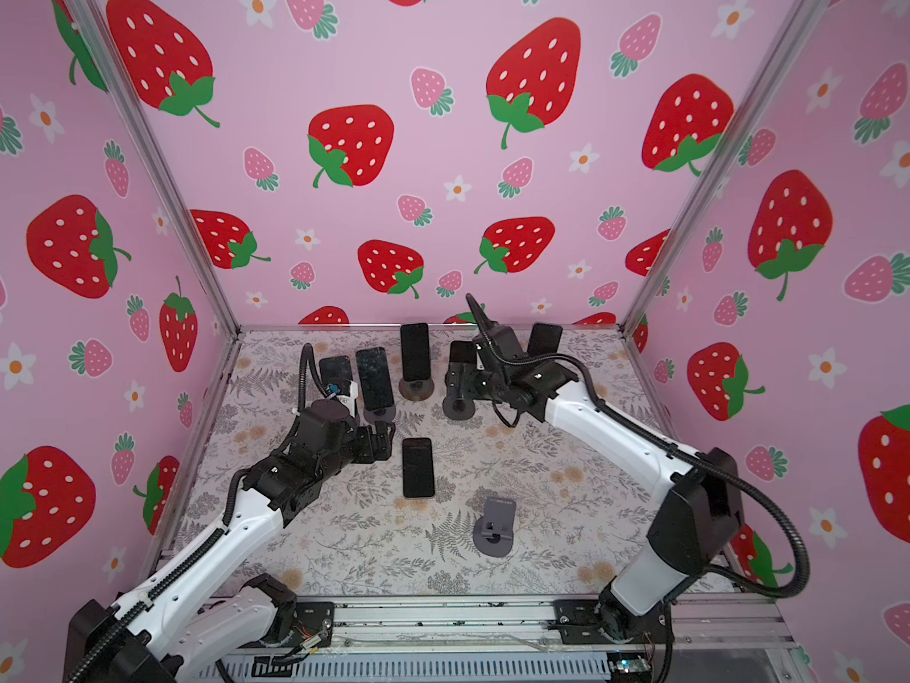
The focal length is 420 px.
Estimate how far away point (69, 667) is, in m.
0.40
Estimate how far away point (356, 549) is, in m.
0.84
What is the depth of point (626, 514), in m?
0.89
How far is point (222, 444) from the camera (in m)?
0.99
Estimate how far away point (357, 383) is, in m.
0.97
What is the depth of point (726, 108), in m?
0.83
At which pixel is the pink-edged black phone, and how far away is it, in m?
(418, 472), 0.936 m
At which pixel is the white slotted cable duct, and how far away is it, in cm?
(592, 668), 71.7 cm
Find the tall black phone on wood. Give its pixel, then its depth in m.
(416, 357), 1.008 m
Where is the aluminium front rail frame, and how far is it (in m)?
(540, 623), 0.770 m
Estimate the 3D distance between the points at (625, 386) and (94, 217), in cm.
123.4
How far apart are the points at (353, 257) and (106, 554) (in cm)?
82.0
